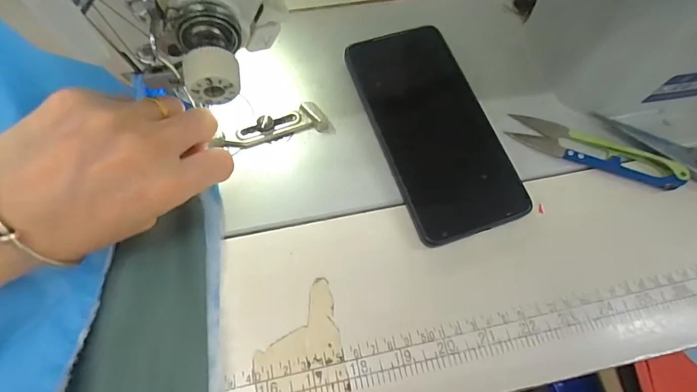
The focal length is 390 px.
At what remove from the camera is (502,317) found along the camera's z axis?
235mm

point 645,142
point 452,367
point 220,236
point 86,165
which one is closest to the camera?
point 86,165

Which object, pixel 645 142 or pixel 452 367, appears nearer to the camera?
pixel 452 367

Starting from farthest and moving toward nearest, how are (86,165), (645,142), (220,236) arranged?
(645,142), (220,236), (86,165)

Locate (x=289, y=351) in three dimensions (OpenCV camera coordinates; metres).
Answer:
(-0.034, 0.090, 0.225)

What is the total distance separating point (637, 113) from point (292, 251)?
0.872 feet

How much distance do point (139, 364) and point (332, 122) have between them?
0.190 meters

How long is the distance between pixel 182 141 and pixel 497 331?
0.689ft

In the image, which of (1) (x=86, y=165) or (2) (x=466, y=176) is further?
(2) (x=466, y=176)

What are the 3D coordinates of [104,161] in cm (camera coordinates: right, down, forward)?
(-11.0, -1.6, 17.6)

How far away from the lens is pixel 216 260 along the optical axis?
0.238 meters

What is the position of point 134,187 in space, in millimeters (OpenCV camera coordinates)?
(-100, -4, 181)

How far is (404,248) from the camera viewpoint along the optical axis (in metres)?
0.248

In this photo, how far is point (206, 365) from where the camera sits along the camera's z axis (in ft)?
0.693

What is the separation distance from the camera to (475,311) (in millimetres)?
237

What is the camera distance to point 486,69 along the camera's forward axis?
302 mm

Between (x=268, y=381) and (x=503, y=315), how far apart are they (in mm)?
143

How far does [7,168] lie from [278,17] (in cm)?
13.9

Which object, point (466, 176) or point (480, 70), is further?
point (480, 70)

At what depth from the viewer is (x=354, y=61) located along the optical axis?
11.39 inches

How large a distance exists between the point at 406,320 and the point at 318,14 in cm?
24.7

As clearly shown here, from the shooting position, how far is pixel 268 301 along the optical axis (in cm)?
23.6

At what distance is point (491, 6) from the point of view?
31.9cm
